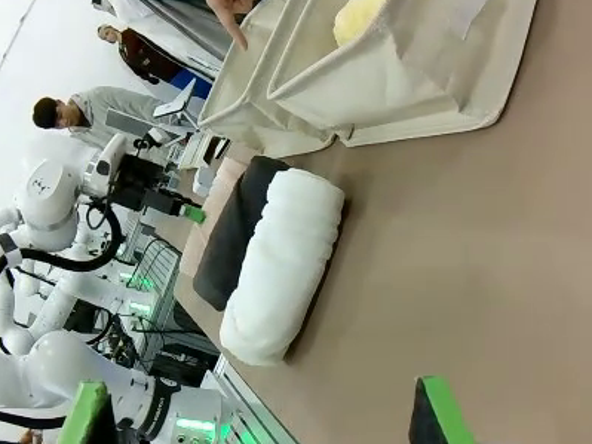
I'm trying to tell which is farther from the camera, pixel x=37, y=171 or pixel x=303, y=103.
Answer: Pixel x=37, y=171
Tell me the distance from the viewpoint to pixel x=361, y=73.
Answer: ~43.8 centimetres
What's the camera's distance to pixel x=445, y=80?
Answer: ~40.1 centimetres
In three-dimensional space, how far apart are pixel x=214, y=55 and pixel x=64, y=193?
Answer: ~129.3 centimetres
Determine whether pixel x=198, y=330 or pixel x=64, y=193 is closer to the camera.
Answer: Pixel x=64, y=193
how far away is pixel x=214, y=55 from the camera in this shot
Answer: ~197.4 centimetres
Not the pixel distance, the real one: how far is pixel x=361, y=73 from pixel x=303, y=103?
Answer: ~14.4 centimetres
